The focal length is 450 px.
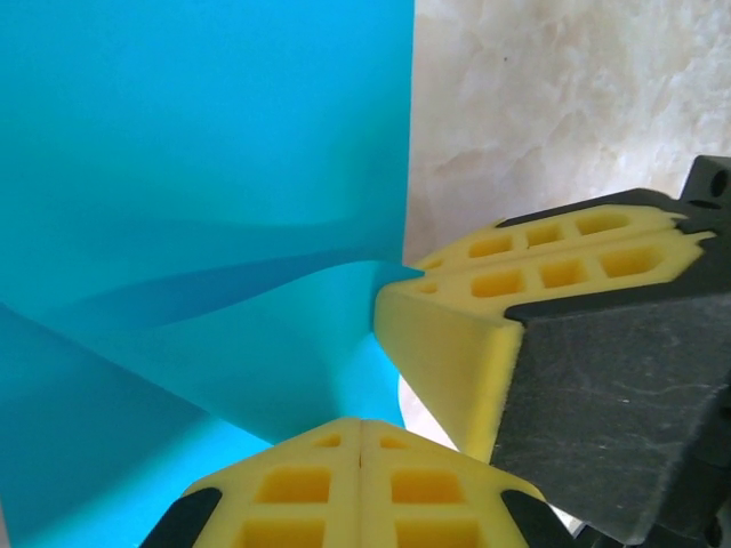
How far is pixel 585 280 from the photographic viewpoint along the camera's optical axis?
7.9cm

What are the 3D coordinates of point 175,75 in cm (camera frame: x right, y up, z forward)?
(-3.3, 3.6, 8.0)

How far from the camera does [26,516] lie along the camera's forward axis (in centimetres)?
7.9

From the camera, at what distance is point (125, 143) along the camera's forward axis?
0.254ft

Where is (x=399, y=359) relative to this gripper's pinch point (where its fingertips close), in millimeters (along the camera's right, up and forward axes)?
(8, 16, 7)

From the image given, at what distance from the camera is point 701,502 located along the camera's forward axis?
0.077 meters

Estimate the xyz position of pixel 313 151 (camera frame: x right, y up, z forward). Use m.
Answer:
(-0.010, 0.029, 0.102)

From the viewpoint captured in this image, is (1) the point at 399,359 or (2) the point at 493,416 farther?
(1) the point at 399,359

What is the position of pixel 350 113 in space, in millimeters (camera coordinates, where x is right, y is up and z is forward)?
(-2, 38, 105)

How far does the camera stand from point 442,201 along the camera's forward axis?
0.133 metres

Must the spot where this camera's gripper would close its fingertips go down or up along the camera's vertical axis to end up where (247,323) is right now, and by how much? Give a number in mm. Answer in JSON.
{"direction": "up", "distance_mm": 24}

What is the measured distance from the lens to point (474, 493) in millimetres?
64

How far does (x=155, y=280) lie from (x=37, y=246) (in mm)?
20

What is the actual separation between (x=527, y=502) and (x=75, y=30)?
9.6 cm

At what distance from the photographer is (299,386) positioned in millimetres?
111

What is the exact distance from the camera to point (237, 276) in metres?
0.097

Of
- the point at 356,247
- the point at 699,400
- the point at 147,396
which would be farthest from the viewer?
the point at 356,247

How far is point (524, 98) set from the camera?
0.489 feet

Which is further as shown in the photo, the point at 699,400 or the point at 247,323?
the point at 247,323

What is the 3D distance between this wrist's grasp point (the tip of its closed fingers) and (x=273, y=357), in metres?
0.028

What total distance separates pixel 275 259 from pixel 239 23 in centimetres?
4.8

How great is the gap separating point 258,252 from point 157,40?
0.044 metres

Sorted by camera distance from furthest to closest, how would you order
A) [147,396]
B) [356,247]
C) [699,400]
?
[356,247] → [147,396] → [699,400]

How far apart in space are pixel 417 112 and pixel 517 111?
0.049m

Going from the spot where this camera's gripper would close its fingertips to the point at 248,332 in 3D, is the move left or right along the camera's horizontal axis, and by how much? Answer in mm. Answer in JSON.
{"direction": "left", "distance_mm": 25}

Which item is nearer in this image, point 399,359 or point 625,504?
point 625,504
